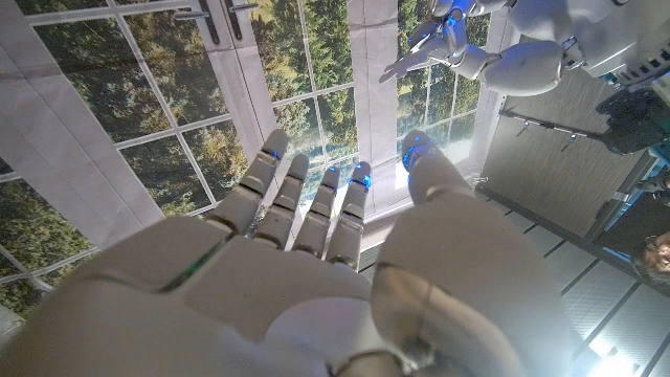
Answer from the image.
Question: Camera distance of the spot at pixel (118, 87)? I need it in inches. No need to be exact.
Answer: From where the picture was taken, the spot at pixel (118, 87) is about 17 in away.

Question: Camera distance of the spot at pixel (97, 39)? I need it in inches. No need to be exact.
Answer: From where the picture was taken, the spot at pixel (97, 39) is about 16 in away.

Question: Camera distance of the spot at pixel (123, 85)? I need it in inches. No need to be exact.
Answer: From where the picture was taken, the spot at pixel (123, 85) is about 18 in away.

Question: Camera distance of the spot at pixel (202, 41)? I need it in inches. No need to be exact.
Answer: From where the picture was taken, the spot at pixel (202, 41) is about 18 in away.

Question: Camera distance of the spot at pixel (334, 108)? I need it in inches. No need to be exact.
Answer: From where the picture was taken, the spot at pixel (334, 108) is about 26 in away.

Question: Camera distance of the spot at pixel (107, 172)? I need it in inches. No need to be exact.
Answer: From where the picture was taken, the spot at pixel (107, 172) is about 20 in away.

